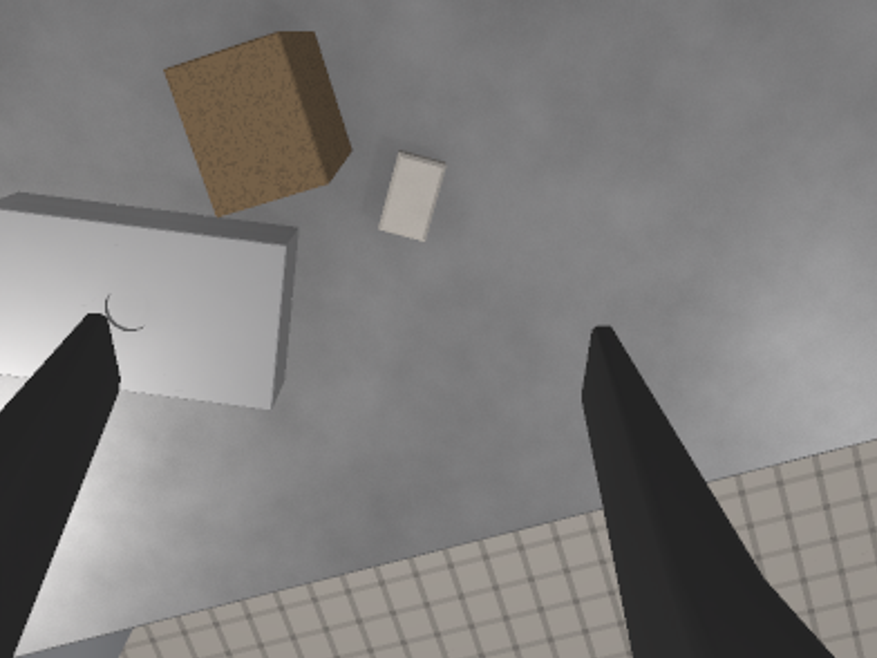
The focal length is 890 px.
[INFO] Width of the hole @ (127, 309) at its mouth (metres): 0.020
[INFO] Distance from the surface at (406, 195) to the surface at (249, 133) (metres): 0.099
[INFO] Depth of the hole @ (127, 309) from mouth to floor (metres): 0.003
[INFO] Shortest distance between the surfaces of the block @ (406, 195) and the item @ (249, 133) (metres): 0.019
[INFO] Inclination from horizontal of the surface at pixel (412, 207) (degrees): 0
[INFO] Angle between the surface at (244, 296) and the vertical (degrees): 90
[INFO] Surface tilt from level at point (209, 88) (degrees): 0
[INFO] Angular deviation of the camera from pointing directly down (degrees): 19
